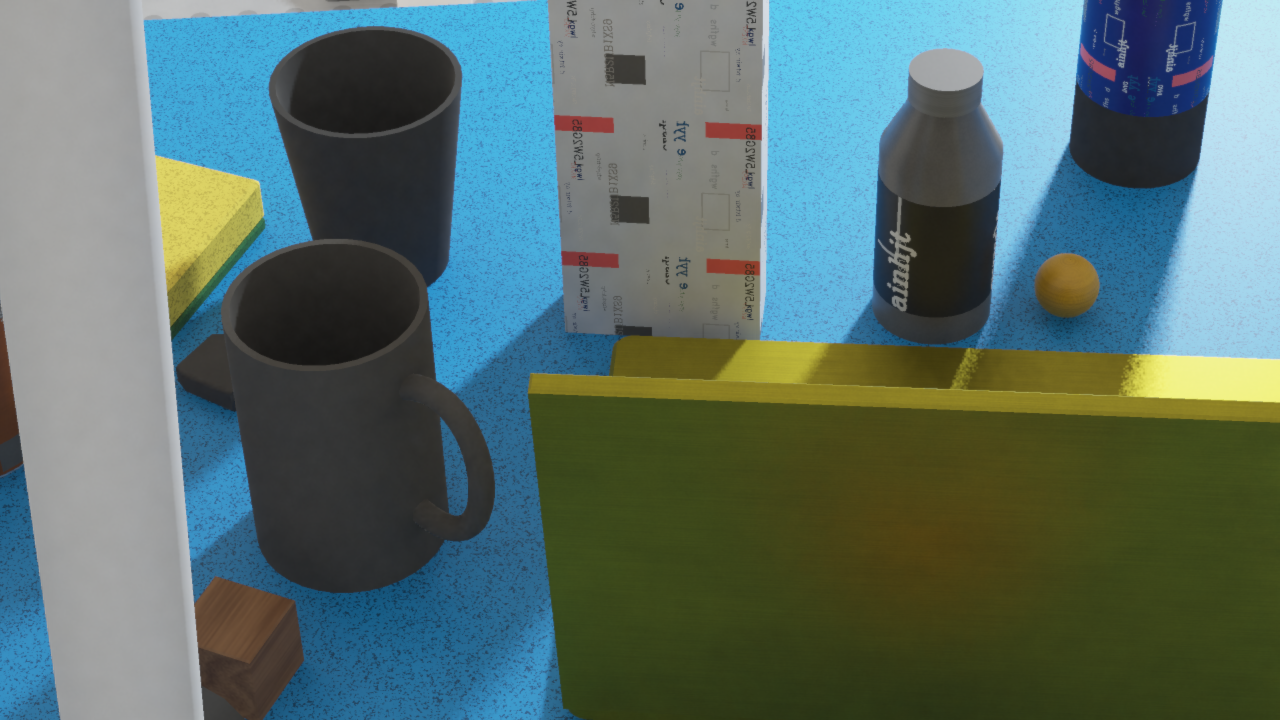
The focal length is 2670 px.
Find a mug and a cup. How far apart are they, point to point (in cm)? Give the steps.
Mug: pixel (347, 422), depth ≈ 97.5 cm
Cup: pixel (377, 168), depth ≈ 110.7 cm
Offset across the image ≈ 10.2 cm
Depth offset = 110.7 − 97.5 = 13.2 cm
Distance = √(offset across the image² + depth offset²) = √(10.2² + 13.2²) = 16.7 cm
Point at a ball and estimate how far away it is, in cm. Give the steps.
Pixel: (1066, 285)
Edges: (1034, 285), (1098, 285)
Size in the image = 1098 − 1034 = 64 px
Actual size ≈ 2.7 cm
Depth = focal length × actual size ÷ size in the image = 2670 × 2.7 ÷ 64 = 112.6 cm
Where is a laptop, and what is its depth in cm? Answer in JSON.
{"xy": [911, 533], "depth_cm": 87.1}
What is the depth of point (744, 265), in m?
1.110
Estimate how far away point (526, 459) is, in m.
1.087
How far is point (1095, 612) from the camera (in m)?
0.898
